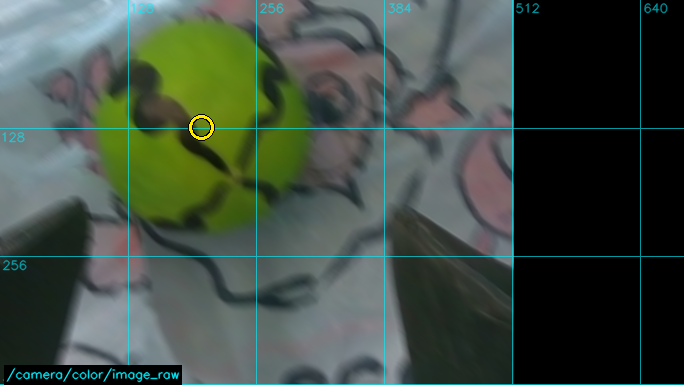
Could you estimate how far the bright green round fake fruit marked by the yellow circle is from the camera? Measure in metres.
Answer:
0.191m.
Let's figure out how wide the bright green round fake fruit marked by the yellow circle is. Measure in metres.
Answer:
0.075m.
